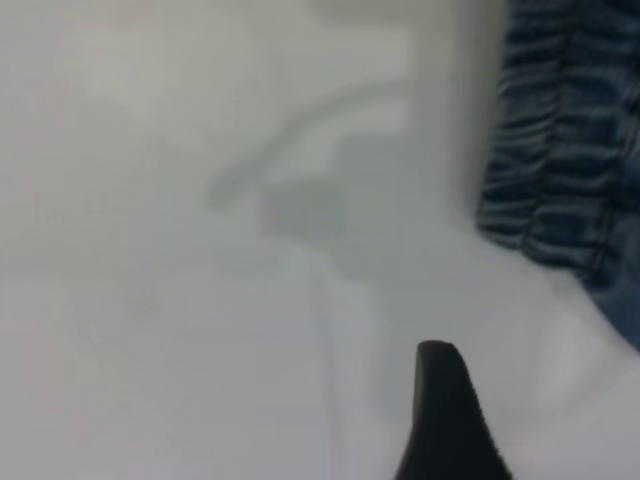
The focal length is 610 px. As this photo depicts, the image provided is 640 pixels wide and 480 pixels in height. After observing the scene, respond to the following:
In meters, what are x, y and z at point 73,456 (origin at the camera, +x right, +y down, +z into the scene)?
(-0.094, 0.078, 0.230)

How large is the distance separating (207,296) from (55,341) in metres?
0.057

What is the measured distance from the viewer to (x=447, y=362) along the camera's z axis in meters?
0.115

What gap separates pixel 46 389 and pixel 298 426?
0.092 metres

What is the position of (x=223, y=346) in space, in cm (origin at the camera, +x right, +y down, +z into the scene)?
(-3.6, 3.5, 21.4)

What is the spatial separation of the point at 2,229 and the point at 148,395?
0.248ft

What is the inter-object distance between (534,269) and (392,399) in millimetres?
65

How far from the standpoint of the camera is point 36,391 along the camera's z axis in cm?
22.4

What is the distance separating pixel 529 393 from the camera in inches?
8.20

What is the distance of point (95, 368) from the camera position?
0.219 meters

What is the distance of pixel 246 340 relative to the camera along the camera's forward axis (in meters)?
0.213

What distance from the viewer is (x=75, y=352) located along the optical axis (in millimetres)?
218

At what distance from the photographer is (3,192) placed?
20.4 cm

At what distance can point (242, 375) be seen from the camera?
0.216m
